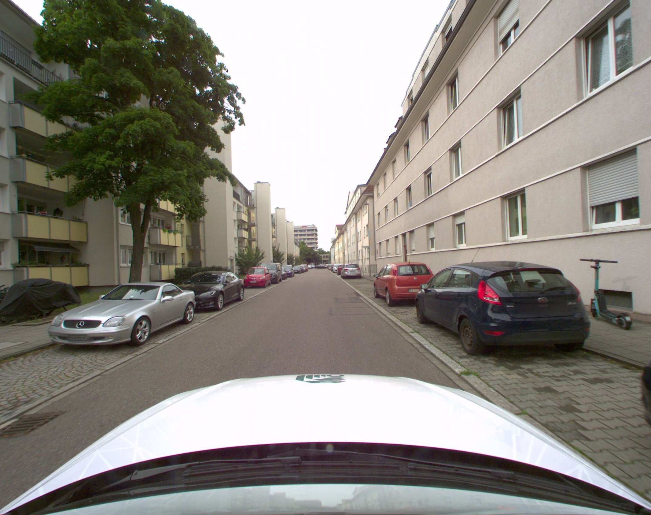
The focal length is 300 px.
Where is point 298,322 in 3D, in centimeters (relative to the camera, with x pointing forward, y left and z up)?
(789, 73, -173)

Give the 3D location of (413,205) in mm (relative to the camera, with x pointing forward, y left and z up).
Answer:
(19303, -5656, 3284)

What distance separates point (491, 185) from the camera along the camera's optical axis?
10673 mm

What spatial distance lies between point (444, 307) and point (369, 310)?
411 cm

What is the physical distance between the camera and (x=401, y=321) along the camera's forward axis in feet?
25.0

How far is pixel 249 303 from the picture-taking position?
13109mm

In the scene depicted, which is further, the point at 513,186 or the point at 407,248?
the point at 407,248

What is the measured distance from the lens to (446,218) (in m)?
14.5

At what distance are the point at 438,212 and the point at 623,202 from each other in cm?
871

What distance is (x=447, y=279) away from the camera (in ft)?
19.1

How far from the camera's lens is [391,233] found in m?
25.8

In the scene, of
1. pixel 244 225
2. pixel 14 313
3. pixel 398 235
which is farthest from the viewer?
pixel 244 225

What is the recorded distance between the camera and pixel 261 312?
32.4ft

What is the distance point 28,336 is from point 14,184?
1319cm

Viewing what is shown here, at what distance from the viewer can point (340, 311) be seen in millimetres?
9435

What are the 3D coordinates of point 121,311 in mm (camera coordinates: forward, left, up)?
(6250, 4411, -1146)

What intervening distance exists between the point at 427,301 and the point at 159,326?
648cm

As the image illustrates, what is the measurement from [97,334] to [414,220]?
17.4 metres

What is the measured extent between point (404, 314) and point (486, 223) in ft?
17.3

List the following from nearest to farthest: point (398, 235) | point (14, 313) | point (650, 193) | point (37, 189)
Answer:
point (650, 193), point (14, 313), point (37, 189), point (398, 235)

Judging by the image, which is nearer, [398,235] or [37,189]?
[37,189]

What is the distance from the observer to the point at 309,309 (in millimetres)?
10009

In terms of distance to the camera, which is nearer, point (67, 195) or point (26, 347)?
point (26, 347)
